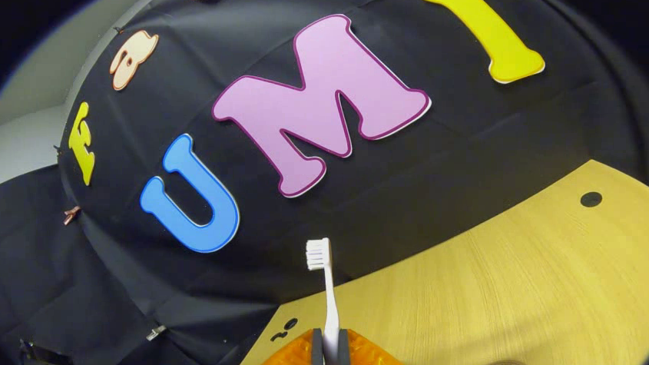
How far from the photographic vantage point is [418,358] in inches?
11.28

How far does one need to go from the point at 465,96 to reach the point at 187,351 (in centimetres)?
136.9

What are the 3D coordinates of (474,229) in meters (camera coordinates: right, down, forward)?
(0.362, 0.112, 0.508)

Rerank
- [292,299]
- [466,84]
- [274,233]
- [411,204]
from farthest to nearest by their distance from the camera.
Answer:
1. [292,299]
2. [274,233]
3. [411,204]
4. [466,84]

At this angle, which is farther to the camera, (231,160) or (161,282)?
(161,282)

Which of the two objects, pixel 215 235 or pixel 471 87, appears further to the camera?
pixel 215 235

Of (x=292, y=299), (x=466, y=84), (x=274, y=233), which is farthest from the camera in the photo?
(x=292, y=299)

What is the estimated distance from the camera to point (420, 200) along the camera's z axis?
516mm

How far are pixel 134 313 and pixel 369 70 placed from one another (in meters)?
1.20

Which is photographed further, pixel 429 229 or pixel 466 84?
pixel 429 229

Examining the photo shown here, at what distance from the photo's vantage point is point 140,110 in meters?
0.50

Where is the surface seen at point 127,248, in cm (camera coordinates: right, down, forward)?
(-76.6, 24.5, 69.8)

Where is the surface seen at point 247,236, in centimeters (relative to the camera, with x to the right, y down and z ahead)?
(-20.2, 15.5, 61.1)

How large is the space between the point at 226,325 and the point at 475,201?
95.5cm

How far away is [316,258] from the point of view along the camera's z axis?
174 mm

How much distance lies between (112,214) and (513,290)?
113.4 cm

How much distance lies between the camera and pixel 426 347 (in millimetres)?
299

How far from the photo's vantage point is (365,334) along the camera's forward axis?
414 millimetres

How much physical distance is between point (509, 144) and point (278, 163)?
512 millimetres

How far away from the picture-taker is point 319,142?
0.50m

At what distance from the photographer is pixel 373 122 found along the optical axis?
1.536ft

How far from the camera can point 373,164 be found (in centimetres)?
50.1

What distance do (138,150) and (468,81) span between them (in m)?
0.81
